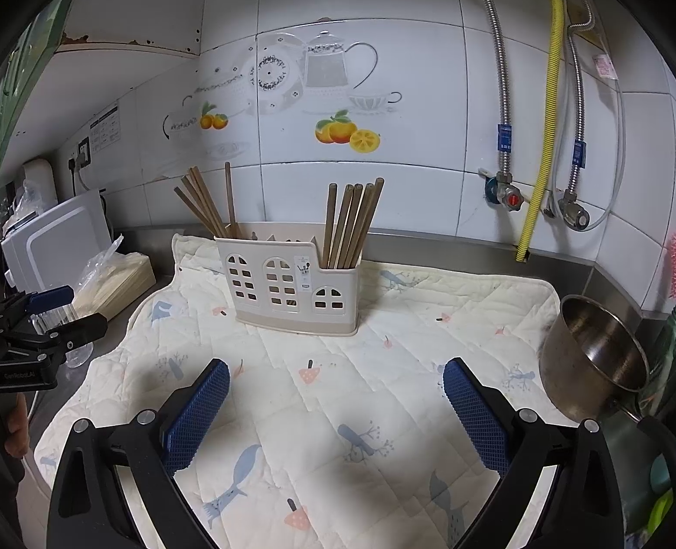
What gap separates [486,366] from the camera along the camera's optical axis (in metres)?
0.30

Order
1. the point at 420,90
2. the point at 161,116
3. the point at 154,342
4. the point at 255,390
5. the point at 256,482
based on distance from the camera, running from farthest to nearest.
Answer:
1. the point at 161,116
2. the point at 154,342
3. the point at 420,90
4. the point at 255,390
5. the point at 256,482

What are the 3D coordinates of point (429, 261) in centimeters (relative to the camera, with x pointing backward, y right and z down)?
(-40.9, 14.5, -2.2)

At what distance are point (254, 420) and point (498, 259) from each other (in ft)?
1.37

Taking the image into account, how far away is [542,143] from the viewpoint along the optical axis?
0.29m

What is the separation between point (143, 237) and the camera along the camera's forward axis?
1.691ft

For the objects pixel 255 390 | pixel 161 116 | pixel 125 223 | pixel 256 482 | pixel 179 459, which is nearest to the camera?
pixel 179 459

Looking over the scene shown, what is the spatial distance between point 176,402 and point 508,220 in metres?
0.47

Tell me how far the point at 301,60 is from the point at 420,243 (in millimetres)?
351

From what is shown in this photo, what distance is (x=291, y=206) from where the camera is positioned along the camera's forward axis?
17.48 inches

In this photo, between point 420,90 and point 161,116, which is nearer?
point 420,90

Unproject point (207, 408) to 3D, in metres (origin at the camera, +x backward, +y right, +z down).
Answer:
(-0.084, -0.050, 0.051)

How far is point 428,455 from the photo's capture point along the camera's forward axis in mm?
205

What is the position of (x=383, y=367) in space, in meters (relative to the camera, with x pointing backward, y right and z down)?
(-0.316, 0.057, 0.116)

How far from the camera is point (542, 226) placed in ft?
1.16

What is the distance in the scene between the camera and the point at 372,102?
13.14 inches

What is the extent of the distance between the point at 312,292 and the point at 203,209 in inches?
7.00

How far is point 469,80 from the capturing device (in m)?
0.28

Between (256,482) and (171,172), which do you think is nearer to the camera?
(256,482)

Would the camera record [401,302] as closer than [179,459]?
No

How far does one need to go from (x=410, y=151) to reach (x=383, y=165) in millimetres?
48

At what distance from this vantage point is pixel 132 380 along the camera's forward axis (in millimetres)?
267

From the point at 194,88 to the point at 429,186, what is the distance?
18.16 inches
